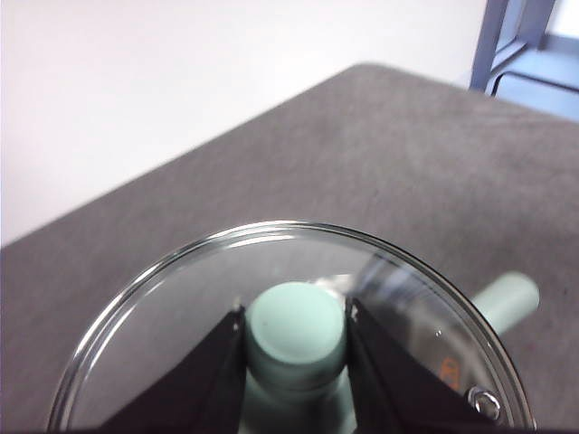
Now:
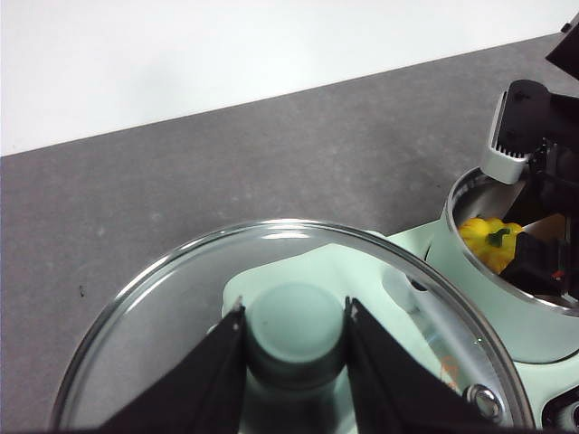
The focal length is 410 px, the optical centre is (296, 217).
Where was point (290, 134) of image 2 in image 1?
[54, 282]
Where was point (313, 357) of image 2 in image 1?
moved
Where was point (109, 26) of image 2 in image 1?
out of view
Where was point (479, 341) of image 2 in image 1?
moved
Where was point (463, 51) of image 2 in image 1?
[256, 113]
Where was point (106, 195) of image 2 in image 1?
out of view
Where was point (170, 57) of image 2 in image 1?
out of view
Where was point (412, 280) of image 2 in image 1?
moved
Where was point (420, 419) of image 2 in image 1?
on the gripper
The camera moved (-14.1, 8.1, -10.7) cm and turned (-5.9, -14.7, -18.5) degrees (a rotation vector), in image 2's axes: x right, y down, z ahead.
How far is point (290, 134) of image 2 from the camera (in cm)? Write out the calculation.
Same point in image 1: (54, 282)
Lens distortion: small
Corrected for the turn = (54, 282) rotated by (5.9, 14.7, 18.5) degrees = (178, 180)
Parallax in x = 178 − 290 = -112 px
Pixels from centre = 178 − 296 = -118 px
Depth = (focal length × move right − pixels from centre × move ahead) ÷ parallax = (410 × (-14.1) − (-118) × (-10.7)) ÷ (-112) = (-5781 − 1262.6) ÷ (-112) = -7043.6 ÷ (-112) = 62.9 cm
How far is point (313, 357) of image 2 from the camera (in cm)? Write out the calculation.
Same point in image 1: it moved, so can't triangulate
Depth by eye ≈ 10.3 cm
